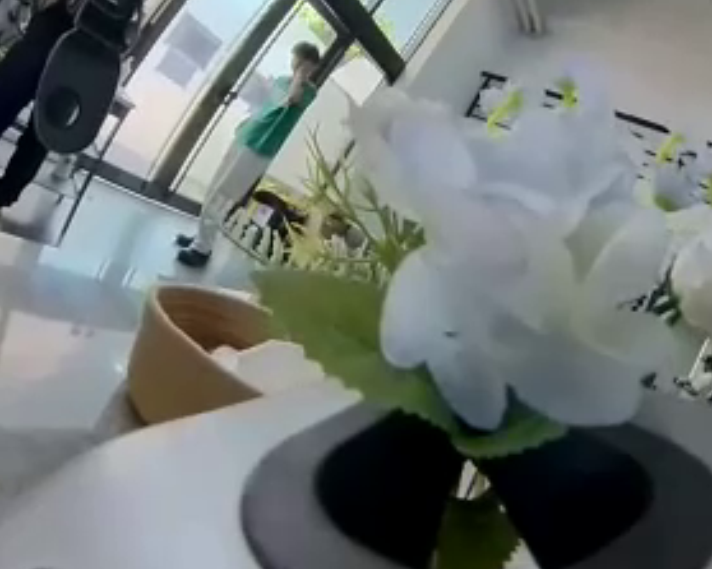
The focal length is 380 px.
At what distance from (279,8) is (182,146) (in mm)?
1479

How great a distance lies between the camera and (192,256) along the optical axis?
108.37 inches

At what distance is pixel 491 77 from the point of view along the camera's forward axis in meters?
4.862

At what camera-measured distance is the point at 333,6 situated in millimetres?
3101

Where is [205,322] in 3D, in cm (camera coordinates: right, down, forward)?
(-16.3, 4.5, 43.9)

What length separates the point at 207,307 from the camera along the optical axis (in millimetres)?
434

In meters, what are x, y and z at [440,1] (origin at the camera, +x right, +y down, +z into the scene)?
(0.917, -3.566, 3.906)

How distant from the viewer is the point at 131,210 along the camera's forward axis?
291.1cm

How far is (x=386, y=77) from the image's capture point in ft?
13.494

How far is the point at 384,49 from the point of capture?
3807 mm

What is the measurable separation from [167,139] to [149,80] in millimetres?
520

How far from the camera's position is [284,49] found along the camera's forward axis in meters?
3.182

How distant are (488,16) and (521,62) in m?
0.889

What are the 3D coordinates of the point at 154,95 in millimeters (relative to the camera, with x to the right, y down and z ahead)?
(-1681, -1370, 2786)

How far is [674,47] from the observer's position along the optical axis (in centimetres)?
323.5

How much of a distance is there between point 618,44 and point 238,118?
16.432 feet

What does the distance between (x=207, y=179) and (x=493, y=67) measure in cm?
432.3
